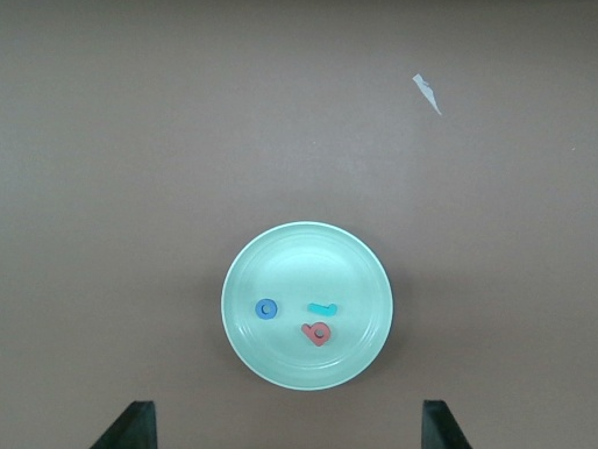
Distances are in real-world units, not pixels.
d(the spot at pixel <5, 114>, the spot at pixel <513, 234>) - 62.8 cm
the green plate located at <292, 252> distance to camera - 53.7 cm
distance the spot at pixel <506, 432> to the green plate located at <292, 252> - 34.1 cm
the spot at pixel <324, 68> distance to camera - 52.9 cm
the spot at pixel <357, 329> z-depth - 53.1 cm
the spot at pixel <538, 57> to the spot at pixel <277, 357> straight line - 46.3 cm
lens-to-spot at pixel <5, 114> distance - 56.4 cm
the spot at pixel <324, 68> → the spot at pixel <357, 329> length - 31.0 cm
